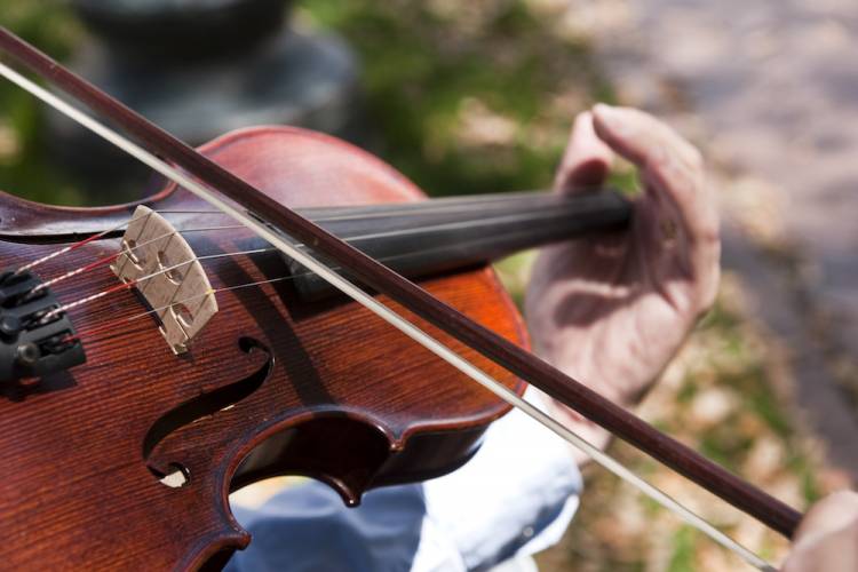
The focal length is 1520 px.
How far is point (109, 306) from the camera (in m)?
0.49
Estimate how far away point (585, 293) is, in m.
0.68
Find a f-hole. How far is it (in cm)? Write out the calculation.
Location: (201, 411)
Edge pixels: (149, 469), (267, 348)
Size in pixels = sqrt((267 - 149)^2 + (469 - 348)^2) = 169 px
Real size ≈ 5.5 cm
Distance from the camera = focal length * real size / size in pixels = 1520 * 5.5 / 169 = 49.5 cm
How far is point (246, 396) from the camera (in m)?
0.51
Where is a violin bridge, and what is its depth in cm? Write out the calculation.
Location: (166, 277)
Edge pixels: (134, 212), (196, 334)
Size in pixels = sqrt((196 - 134)^2 + (334 - 212)^2) = 137 px
Real size ≈ 4.5 cm
Distance from the camera = focal length * real size / size in pixels = 1520 * 4.5 / 137 = 49.9 cm
